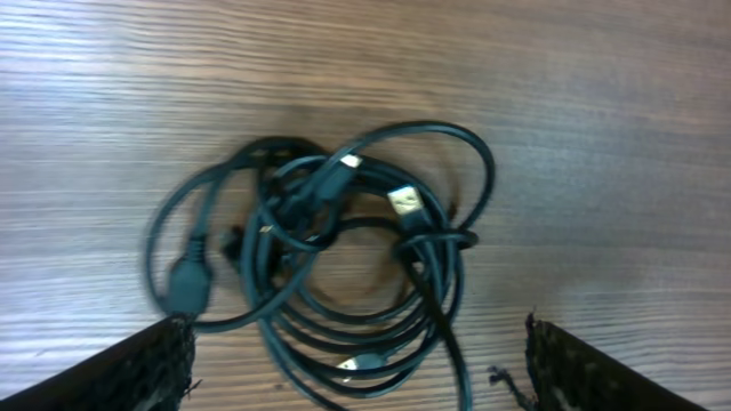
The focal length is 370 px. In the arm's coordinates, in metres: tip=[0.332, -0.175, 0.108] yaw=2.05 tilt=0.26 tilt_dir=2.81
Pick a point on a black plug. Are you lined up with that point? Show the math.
Black plug: at (191, 273)
Spot straight below the gripper: (327, 220)
Error right in the image: about -0.067 m
Error up in the image: about -0.024 m
Image right, in the arm's axes = (cos(yaw), sin(yaw)) = (cos(2.05), sin(2.05)) = (-0.461, 0.887)
Image up, in the arm's axes = (-sin(yaw), cos(yaw)) = (-0.887, -0.461)
Move = error right * image right + error up * image up = -0.067 * (-0.461, 0.887) + (-0.024) * (-0.887, -0.461) = (0.052, -0.048) m
Target = tip + move = (0.332, -0.175) + (0.052, -0.048) = (0.384, -0.223) m
Distance to move = sqrt(0.052^2 + (-0.048)^2) = 0.071 m
Lined up (within 0.02 m)? 0.071 >= 0.02, so no
